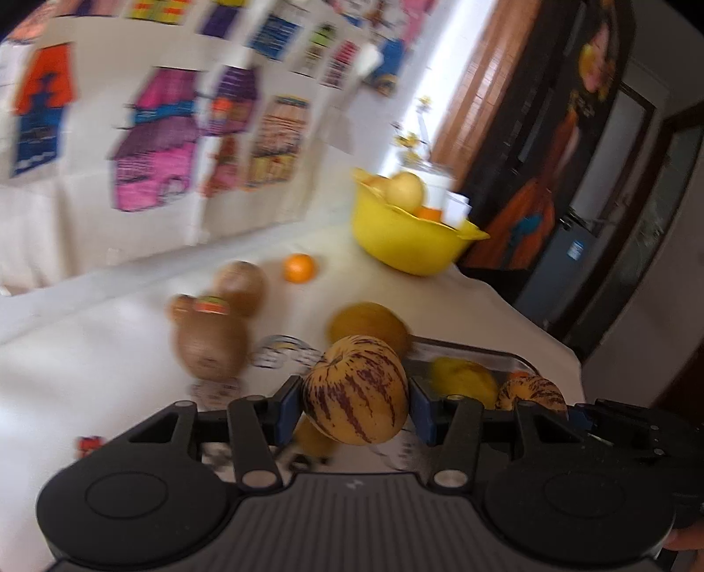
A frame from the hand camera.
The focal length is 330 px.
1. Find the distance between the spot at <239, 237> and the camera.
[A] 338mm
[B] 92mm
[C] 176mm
[A] 338mm
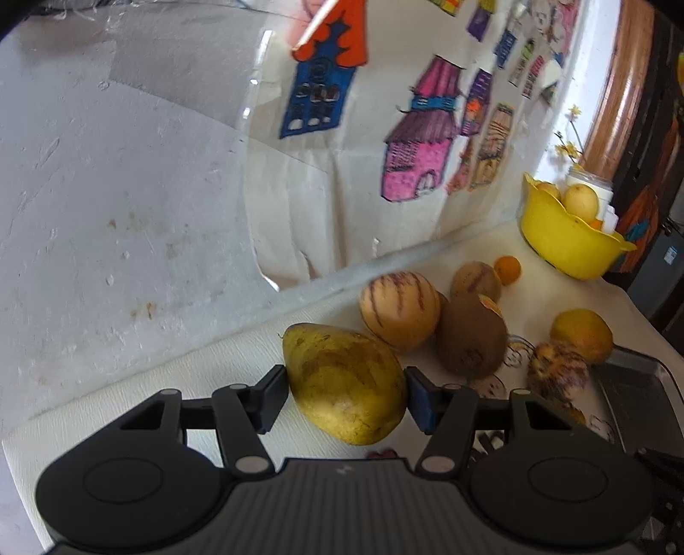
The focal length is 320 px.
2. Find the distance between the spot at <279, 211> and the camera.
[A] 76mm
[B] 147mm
[B] 147mm
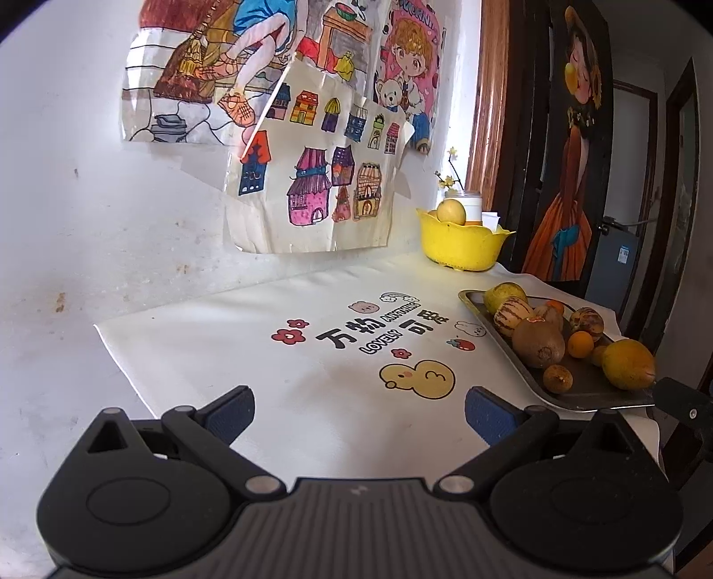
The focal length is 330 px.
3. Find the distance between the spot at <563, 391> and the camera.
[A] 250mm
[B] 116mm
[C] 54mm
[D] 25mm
[A] 250mm
